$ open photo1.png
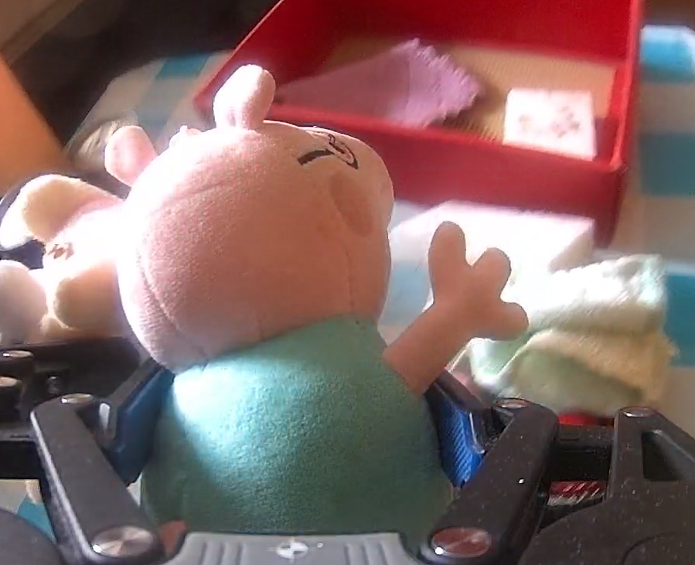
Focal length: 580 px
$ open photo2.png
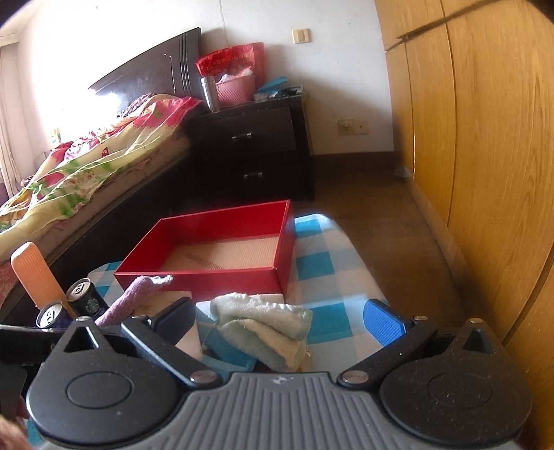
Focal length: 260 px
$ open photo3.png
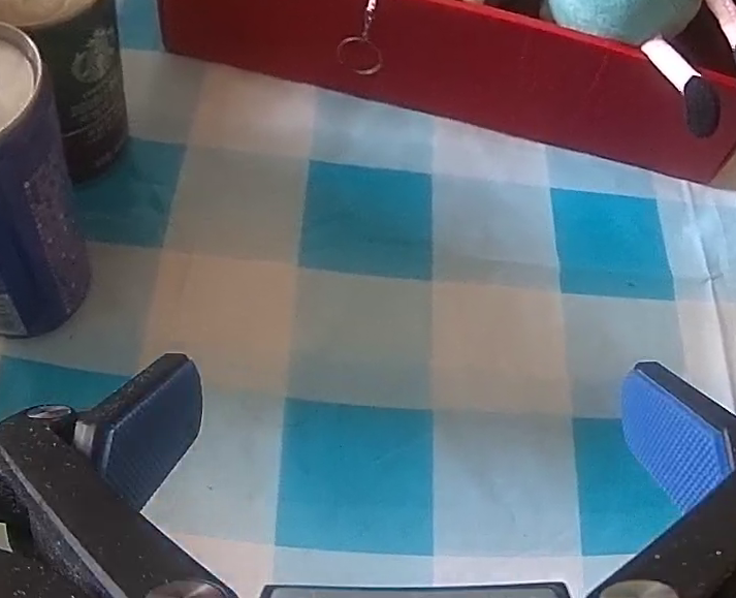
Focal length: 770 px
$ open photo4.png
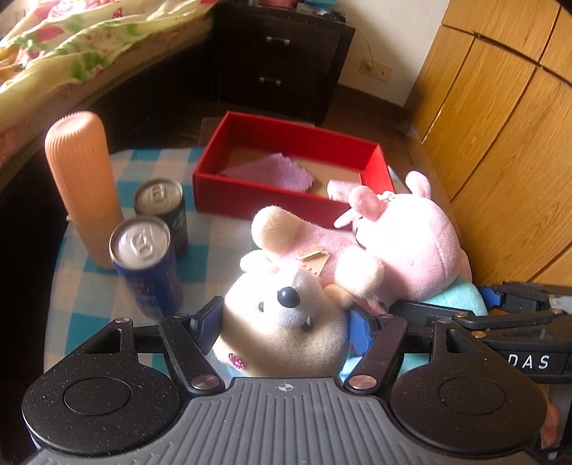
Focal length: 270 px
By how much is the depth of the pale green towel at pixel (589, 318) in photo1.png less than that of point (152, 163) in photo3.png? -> 4.3 inches
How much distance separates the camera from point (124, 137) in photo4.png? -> 23.4 inches
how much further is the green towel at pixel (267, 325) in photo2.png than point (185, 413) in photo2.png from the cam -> 7.1 inches
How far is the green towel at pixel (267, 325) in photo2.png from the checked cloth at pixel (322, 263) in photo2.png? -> 7.8 inches
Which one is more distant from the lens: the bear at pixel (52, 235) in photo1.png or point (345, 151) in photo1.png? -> the bear at pixel (52, 235) in photo1.png
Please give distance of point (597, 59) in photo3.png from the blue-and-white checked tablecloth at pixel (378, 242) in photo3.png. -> 4.8 inches
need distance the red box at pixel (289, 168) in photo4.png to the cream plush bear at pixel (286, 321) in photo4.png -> 14.2 inches
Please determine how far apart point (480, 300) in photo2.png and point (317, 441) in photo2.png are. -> 23.4 inches
